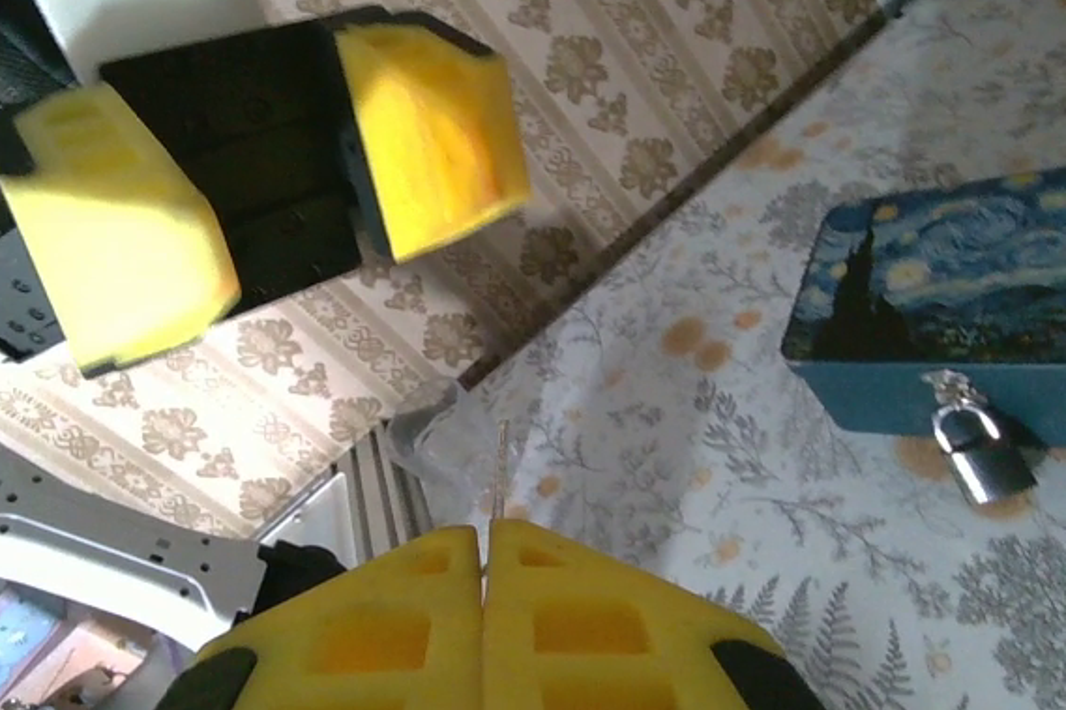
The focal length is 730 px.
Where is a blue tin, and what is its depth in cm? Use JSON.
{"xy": [926, 281], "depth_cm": 39.0}
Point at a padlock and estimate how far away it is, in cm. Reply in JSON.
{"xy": [988, 465], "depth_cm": 35.9}
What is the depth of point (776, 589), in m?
0.410
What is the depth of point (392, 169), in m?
0.168
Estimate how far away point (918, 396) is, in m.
0.381
